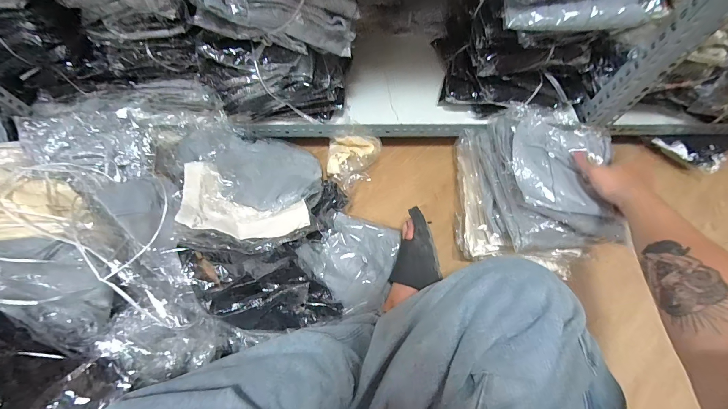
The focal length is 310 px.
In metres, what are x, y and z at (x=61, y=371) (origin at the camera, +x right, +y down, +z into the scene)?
(-0.337, 0.186, 0.349)

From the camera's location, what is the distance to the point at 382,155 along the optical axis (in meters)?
0.766

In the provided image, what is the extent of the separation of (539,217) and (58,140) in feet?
2.668

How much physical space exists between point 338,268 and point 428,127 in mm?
368

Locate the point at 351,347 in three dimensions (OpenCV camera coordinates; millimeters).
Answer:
(-19, 213, 467)

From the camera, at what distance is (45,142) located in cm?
51.9

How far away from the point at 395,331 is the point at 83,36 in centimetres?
79.6

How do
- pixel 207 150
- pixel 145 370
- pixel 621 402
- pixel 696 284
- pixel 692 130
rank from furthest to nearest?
pixel 692 130
pixel 207 150
pixel 145 370
pixel 621 402
pixel 696 284

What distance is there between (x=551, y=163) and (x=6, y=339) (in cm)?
78.4

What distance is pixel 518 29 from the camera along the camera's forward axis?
0.512 metres

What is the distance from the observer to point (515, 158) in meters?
0.569

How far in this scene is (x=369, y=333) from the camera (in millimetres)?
499

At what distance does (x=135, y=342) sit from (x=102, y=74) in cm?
59.5

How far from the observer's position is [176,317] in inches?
17.36

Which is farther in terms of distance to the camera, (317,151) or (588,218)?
(317,151)

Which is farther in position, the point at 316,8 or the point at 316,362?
the point at 316,8

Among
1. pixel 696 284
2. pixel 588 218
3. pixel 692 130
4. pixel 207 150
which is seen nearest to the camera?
pixel 696 284

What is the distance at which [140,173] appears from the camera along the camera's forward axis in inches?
22.03

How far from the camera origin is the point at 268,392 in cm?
37.0

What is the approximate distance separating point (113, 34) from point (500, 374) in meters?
0.834

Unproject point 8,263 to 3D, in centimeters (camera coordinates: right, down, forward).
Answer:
(-43.7, 7.3, 38.5)

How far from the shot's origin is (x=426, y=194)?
2.343 ft

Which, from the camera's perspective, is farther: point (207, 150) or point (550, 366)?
point (207, 150)
